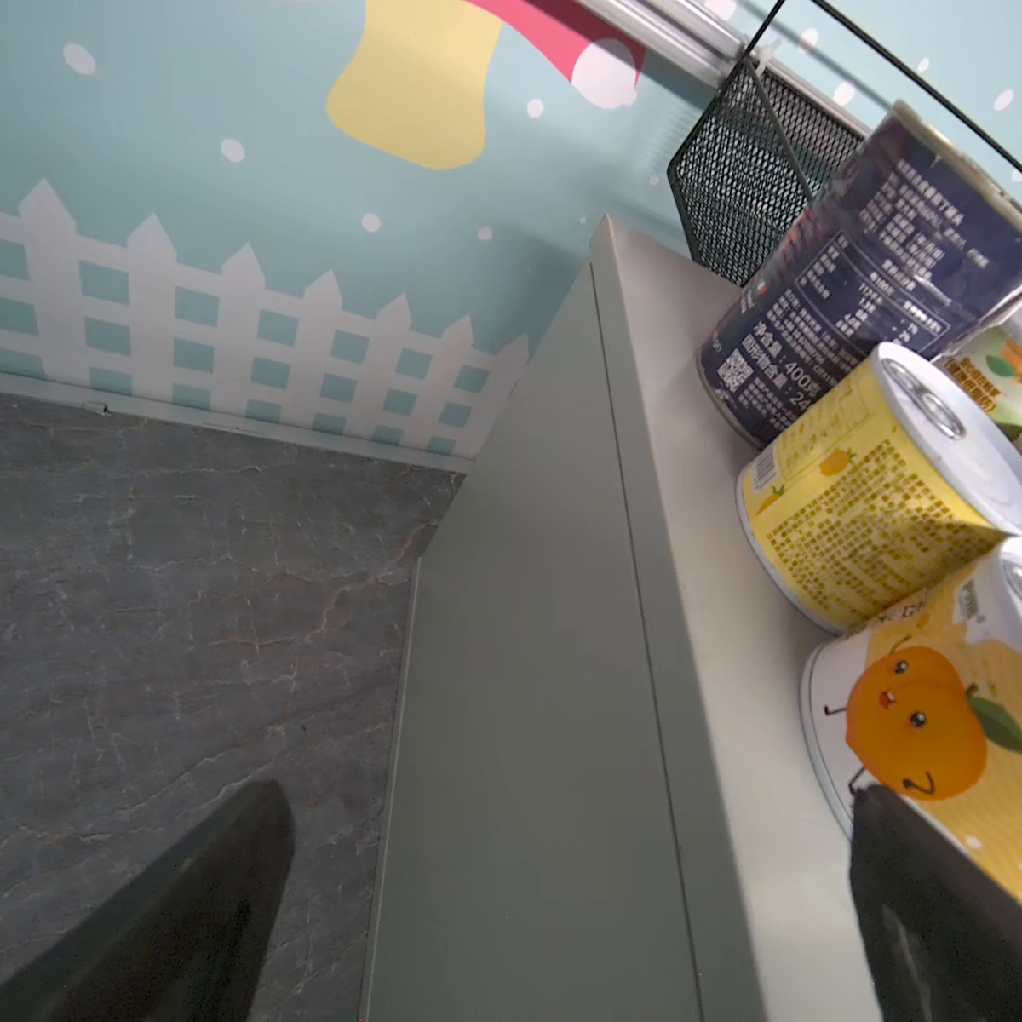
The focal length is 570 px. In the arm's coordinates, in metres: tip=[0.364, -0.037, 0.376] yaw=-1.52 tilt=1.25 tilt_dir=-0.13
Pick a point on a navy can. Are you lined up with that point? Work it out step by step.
Navy can: at (915, 253)
Where the gripper would land if lowered vertically: (267, 994)
Offset right in the image ~ 0.092 m
Offset up in the image ~ 0.148 m
Image right, in the arm's axes = (cos(yaw), sin(yaw)) = (cos(-1.52), sin(-1.52)) = (0.051, -0.999)
Image up, in the arm's axes = (-sin(yaw), cos(yaw)) = (0.999, 0.051)
Move = offset right * image right + offset up * image up = 0.092 * (0.051, -0.999) + 0.148 * (0.999, 0.051) = (0.153, -0.084) m
New position = tip + move = (0.364, -0.037) + (0.153, -0.084) = (0.517, -0.121) m
Distance to move = sqrt(0.153**2 + (-0.084)**2) = 0.175 m
Lined up (within 0.02 m)? 0.175 >= 0.02, so no
